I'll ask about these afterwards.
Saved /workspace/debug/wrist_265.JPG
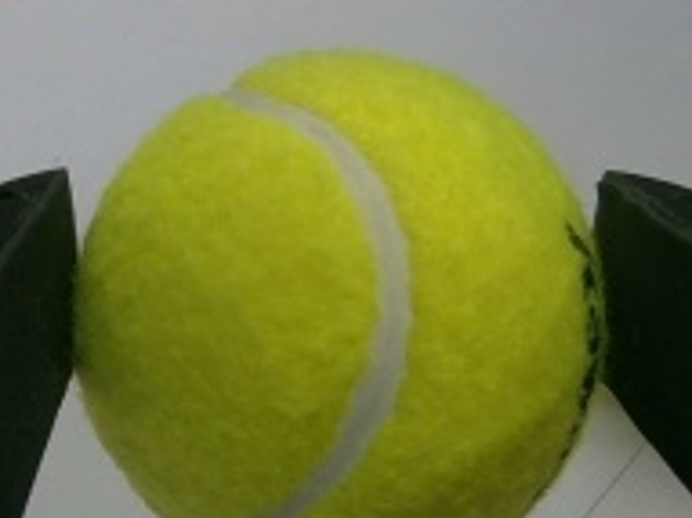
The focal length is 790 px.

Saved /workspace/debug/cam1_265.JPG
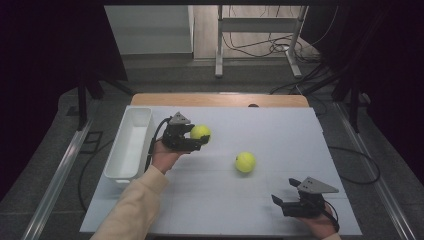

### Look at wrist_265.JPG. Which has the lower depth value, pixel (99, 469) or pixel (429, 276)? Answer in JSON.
{"value": "pixel (429, 276)"}

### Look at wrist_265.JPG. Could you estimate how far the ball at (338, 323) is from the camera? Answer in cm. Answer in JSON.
{"value_cm": 8.2}

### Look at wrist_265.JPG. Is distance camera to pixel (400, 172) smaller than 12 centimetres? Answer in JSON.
{"value": true}

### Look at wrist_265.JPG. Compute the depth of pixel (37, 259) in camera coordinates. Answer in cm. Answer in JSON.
{"value_cm": 9.2}

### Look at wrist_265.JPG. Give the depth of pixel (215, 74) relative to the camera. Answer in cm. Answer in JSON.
{"value_cm": 32.2}

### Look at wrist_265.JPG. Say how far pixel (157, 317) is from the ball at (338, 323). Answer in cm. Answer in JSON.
{"value_cm": 2.2}

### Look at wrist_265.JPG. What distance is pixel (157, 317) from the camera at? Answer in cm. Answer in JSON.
{"value_cm": 9.0}

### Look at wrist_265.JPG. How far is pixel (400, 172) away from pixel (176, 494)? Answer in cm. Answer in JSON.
{"value_cm": 4.7}

